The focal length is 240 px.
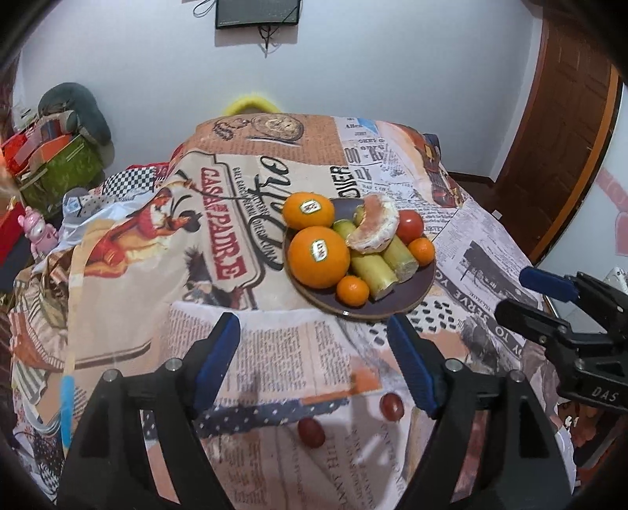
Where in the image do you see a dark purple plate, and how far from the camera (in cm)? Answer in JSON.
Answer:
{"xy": [412, 292], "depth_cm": 25.9}

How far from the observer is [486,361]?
21.0 centimetres

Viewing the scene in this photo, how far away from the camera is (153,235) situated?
25.7 cm

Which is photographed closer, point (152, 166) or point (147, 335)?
point (147, 335)

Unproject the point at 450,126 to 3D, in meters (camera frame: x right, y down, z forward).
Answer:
(0.973, -0.909, 1.366)

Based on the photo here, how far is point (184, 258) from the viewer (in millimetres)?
265

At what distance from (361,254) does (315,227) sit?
58 millimetres

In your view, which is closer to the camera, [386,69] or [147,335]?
[147,335]

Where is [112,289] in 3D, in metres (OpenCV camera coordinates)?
(-0.238, 0.043, 0.206)

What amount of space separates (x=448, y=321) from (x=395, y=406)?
132 mm

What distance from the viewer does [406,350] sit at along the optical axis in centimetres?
8.6

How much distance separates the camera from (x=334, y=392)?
0.617 ft

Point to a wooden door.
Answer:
(565,130)

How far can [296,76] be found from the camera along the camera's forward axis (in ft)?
3.32

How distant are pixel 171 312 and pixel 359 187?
36.0 cm

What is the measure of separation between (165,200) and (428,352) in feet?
1.16

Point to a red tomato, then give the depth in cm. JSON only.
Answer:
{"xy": [409, 226], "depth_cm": 28.6}

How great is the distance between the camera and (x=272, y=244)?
0.984 ft

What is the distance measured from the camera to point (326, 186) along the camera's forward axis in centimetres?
43.4

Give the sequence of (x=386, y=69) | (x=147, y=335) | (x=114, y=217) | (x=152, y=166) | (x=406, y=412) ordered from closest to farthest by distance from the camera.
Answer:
(x=406, y=412) → (x=147, y=335) → (x=114, y=217) → (x=152, y=166) → (x=386, y=69)
